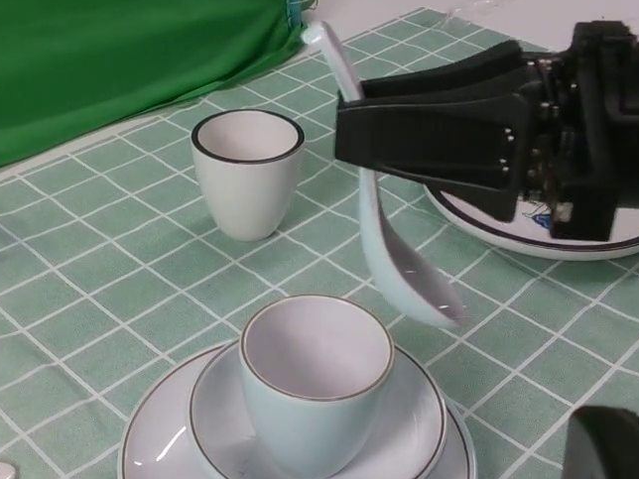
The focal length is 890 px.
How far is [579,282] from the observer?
61.7 centimetres

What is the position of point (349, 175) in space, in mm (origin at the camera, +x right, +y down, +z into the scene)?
(24, -52, 716)

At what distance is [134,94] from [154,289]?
0.252m

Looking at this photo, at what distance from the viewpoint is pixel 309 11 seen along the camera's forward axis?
99.2 cm

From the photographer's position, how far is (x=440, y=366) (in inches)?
21.40

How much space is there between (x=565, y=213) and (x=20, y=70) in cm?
50.9

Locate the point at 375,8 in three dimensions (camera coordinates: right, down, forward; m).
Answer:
(0.063, -0.261, 1.014)

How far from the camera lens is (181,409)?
0.482 meters

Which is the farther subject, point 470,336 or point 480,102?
point 470,336

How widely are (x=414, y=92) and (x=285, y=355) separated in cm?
16.4

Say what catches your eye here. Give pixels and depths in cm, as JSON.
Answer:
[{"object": "cup", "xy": [315, 358], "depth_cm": 45.3}]

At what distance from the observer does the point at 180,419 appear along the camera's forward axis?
479mm

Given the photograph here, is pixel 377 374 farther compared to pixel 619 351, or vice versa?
pixel 619 351

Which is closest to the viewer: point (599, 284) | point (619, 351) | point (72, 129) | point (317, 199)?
point (619, 351)

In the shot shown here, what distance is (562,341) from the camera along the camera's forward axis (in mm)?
567

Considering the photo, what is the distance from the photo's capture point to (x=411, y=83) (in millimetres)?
344

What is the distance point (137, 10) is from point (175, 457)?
428 mm

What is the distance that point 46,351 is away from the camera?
21.19 inches
